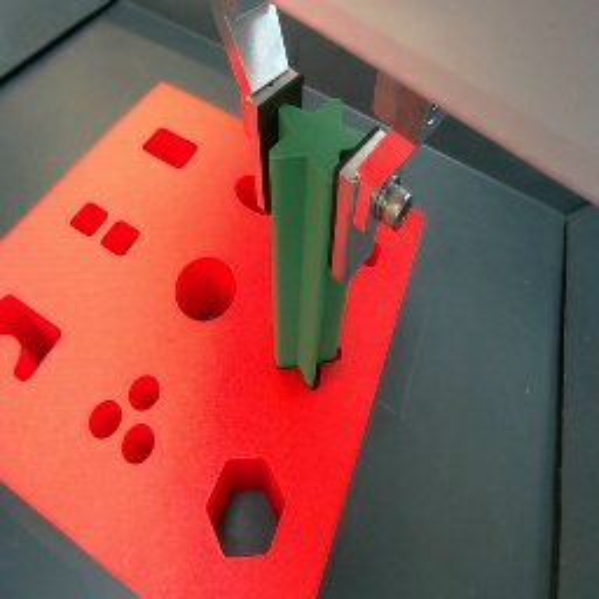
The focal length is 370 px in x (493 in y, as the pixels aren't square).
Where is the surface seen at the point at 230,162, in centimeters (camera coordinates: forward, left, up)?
(27.5, 4.7, 7.7)

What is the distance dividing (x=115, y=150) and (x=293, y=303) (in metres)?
0.184

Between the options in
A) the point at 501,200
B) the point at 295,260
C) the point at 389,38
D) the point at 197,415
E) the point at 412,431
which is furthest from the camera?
the point at 501,200

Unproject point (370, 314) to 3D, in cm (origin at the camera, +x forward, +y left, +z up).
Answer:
(23.1, -4.9, -0.7)

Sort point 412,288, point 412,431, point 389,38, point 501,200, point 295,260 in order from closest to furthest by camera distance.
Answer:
point 389,38
point 295,260
point 412,431
point 412,288
point 501,200

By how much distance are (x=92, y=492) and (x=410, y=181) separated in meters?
0.322

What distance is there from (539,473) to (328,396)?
164 mm

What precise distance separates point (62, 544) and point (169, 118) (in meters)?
0.231

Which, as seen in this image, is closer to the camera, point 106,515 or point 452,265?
point 106,515

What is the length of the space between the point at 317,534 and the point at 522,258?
0.278m

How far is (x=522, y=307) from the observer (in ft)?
1.011

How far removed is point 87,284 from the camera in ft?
0.722

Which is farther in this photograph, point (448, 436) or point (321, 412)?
point (448, 436)

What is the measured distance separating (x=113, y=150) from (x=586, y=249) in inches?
15.42

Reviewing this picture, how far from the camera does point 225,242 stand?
243mm

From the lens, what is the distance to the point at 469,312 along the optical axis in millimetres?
300

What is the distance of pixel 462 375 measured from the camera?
275 mm

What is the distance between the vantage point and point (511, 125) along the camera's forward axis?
67 mm

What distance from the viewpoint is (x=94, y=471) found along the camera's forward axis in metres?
0.177

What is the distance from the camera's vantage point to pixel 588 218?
1.069 ft

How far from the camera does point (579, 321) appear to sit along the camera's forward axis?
0.288 meters

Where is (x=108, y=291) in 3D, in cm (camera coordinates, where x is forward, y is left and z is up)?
(21.9, 11.1, 0.4)

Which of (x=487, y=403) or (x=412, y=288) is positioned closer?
(x=487, y=403)
